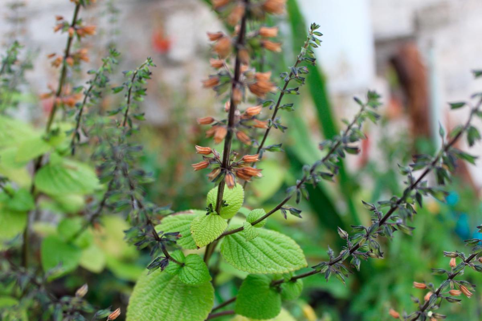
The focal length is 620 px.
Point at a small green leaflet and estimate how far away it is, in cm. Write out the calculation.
Position in the image: (263, 252)
Edge pixels: (221, 248), (303, 256)
Apparent size = √((303 − 221)² + (256 − 248)²) = 82 px
Actual size ≈ 6.0 cm
Distance from the camera = focal length × actual size / apparent size = 620 × 6.0 / 82 = 45.4 cm
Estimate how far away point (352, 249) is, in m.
0.433
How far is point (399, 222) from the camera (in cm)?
41.6
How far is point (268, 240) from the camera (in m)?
0.464
